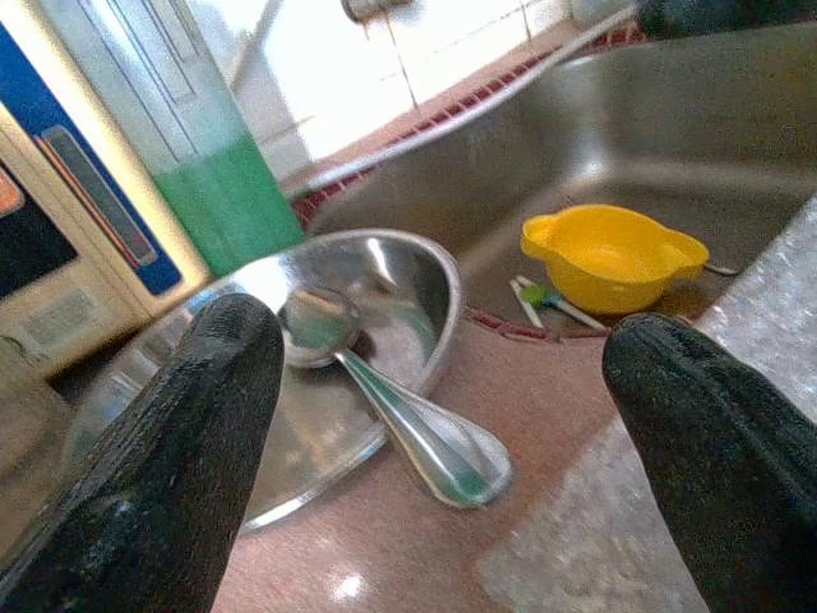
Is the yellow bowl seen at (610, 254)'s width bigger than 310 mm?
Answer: Nope.
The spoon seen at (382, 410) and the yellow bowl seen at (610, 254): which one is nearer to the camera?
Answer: The spoon.
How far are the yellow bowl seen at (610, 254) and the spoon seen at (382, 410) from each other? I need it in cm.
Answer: Close to 34.3 cm.
